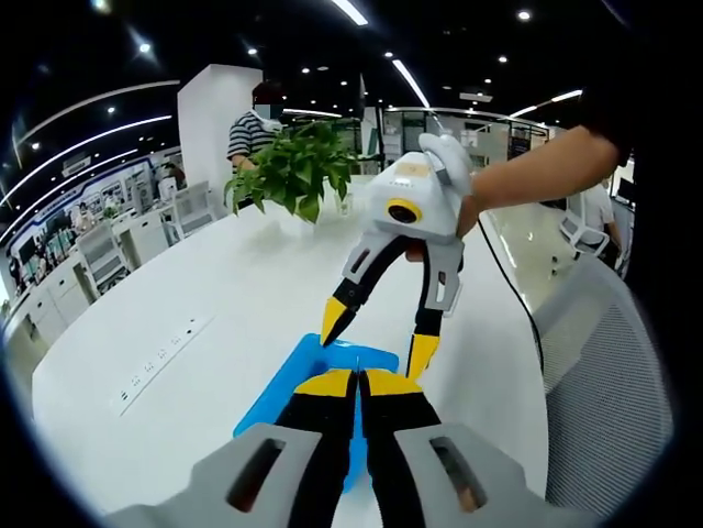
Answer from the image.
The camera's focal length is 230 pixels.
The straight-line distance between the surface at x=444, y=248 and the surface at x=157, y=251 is 266.1 cm.
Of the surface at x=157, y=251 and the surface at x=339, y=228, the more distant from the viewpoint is the surface at x=157, y=251.
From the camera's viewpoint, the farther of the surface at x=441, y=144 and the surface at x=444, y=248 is the surface at x=444, y=248.
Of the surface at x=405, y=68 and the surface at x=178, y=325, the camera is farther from the surface at x=405, y=68.
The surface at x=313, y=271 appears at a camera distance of 52.1 cm.
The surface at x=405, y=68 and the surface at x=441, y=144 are 477.3 cm apart.
